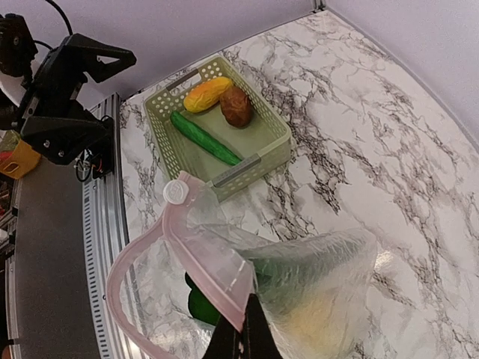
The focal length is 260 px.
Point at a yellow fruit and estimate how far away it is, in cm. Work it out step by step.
Location: (203, 96)
Edge pixels: (185, 108), (229, 79)
Apparent size = √((229 − 185)² + (108 − 79)²) = 53 px
Real size ≈ 11.8 cm
Distance from the camera = focal length × real size / apparent size = 260 × 11.8 / 53 = 57.9 cm
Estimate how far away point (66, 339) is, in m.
0.422
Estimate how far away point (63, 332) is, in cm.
43.3
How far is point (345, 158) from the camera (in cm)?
42.5
